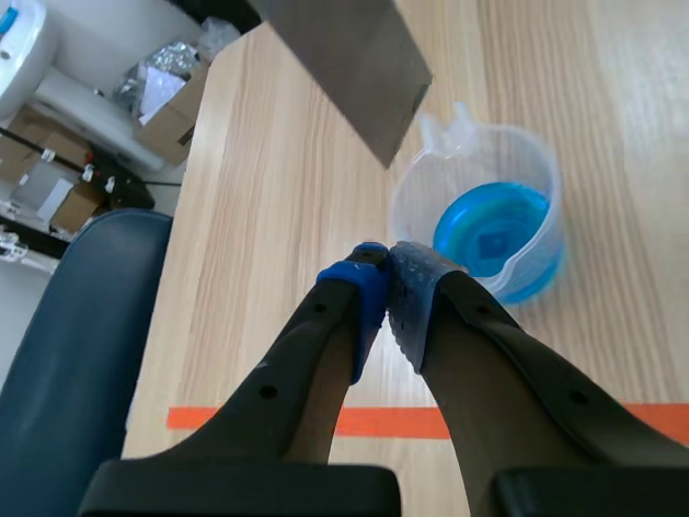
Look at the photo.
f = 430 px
Need the closer of pixel (328,295) and pixel (408,335) to the camera. Pixel (328,295)
Need the closer of pixel (184,83) and pixel (341,195) to the camera. Pixel (341,195)
Need the closer of pixel (37,248) and pixel (126,156) to the camera. Pixel (37,248)
Work out how far pixel (126,156) is from pixel (328,295). Approximately 2.58 m
